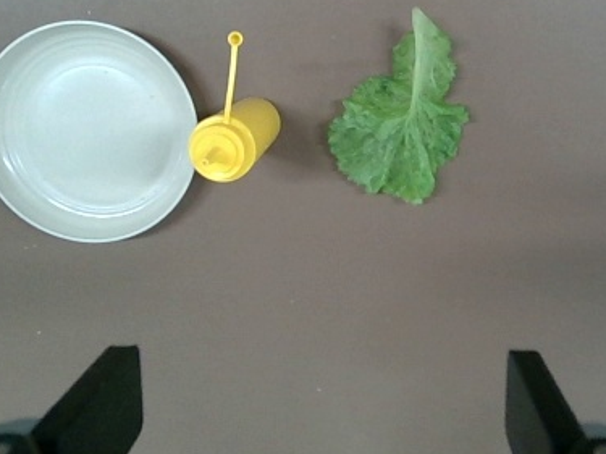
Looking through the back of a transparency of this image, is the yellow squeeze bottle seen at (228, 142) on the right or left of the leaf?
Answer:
right
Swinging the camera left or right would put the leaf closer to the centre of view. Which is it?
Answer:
right
